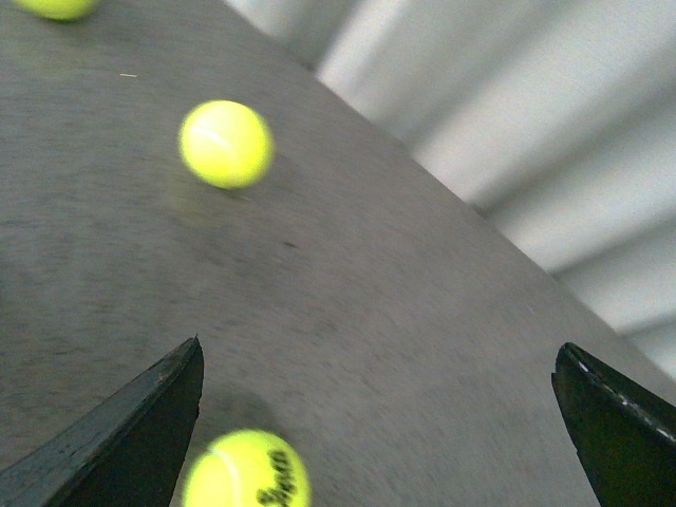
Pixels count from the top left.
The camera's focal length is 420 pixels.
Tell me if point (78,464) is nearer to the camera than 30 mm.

no

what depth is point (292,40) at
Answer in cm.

49.6 cm, roughly.

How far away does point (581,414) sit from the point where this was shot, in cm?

Approximately 9.0 cm.

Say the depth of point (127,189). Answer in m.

Its depth is about 0.319 m.

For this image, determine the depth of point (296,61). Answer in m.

0.507 m, roughly.

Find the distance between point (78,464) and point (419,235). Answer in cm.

~43.8 cm

